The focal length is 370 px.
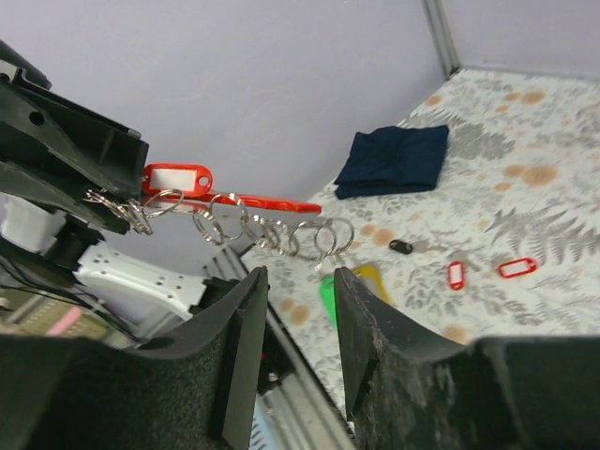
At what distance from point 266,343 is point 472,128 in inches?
22.46

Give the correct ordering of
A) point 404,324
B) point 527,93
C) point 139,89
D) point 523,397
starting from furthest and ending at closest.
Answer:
point 527,93 > point 139,89 > point 404,324 > point 523,397

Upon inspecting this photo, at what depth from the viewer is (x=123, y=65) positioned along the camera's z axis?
0.640 m

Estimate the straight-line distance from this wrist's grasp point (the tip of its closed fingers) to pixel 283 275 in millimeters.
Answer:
577

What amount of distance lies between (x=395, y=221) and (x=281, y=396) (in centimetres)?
35.0

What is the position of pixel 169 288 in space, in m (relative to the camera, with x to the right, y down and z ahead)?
(-0.196, 0.086, 0.534)

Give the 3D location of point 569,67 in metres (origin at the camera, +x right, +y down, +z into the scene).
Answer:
(0.512, -0.310, 0.697)

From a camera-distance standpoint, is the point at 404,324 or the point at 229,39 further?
the point at 229,39

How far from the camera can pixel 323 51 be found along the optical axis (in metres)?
0.787

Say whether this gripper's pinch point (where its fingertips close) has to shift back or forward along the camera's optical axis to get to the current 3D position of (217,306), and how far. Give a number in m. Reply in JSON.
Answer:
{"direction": "back", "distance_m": 0.048}

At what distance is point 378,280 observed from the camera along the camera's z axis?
59.5cm

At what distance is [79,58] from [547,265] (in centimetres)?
78.5

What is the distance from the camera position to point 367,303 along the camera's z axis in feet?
0.339

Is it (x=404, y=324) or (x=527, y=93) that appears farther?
(x=527, y=93)

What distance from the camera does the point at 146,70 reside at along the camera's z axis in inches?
25.96

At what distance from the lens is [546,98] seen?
0.678m

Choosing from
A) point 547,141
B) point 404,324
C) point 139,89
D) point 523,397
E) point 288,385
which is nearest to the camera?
point 523,397

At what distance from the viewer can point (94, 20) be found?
1.956ft

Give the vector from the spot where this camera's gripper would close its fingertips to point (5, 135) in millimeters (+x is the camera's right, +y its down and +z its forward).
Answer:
(-183, -77, 75)

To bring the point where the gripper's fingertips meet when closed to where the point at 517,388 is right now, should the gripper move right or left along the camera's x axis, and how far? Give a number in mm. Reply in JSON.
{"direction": "right", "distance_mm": 19}

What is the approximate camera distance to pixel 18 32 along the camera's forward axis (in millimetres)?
563

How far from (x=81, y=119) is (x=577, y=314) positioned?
53.0 cm

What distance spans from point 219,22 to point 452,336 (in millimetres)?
662

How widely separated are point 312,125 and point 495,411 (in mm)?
857

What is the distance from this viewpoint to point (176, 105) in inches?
27.82

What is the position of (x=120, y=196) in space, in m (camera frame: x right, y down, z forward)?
(-0.100, -0.018, 0.199)

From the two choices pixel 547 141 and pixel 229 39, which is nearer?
pixel 547 141
